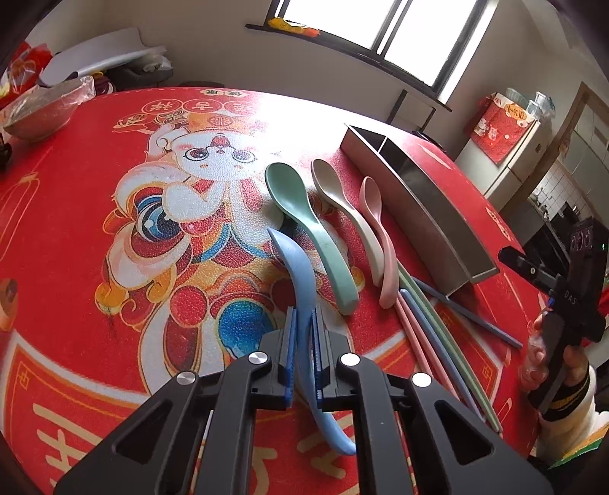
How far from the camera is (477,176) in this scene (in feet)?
4.655

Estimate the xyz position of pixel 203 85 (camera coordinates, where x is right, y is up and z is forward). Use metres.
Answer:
(-0.450, 0.759, 0.791)

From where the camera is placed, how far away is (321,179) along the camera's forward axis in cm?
22.8

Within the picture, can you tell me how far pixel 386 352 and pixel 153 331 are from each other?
0.151 m

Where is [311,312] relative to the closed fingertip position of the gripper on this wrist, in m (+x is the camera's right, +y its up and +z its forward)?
(0.005, 0.004, -0.012)

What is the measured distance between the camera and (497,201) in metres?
1.422

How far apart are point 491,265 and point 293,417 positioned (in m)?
0.261

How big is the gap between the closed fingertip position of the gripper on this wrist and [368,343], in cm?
5.5

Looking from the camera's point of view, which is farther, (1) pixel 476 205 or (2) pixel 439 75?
(2) pixel 439 75

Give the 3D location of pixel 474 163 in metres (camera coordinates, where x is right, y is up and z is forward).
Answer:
(1.398, 0.734, 1.423)

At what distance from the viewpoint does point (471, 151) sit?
1436mm

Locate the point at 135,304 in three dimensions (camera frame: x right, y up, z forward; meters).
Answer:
(-0.101, -0.031, 0.113)

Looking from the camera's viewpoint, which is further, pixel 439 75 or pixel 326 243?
pixel 439 75

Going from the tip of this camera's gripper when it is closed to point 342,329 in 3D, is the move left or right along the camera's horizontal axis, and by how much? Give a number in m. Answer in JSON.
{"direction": "right", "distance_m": 0.027}

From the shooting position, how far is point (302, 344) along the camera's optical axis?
11.0 centimetres

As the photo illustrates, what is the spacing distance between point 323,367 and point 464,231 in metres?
0.266

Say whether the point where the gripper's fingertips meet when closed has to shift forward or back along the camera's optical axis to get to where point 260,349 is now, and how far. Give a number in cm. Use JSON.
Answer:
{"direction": "back", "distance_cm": 4.4}

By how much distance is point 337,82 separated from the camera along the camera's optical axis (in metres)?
1.044

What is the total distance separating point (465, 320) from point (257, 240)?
21.6cm

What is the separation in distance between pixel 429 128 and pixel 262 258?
189.3cm

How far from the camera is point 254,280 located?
0.499ft

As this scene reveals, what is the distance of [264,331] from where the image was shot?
13.3 centimetres

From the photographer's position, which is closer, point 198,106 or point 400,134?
point 198,106

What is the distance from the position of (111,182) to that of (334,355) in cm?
23.2

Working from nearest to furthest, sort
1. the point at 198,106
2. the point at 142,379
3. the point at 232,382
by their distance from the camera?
the point at 232,382
the point at 142,379
the point at 198,106

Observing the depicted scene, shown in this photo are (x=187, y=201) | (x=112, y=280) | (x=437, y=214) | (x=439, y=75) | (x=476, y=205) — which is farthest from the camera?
(x=439, y=75)

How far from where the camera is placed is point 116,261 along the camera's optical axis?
0.402 feet
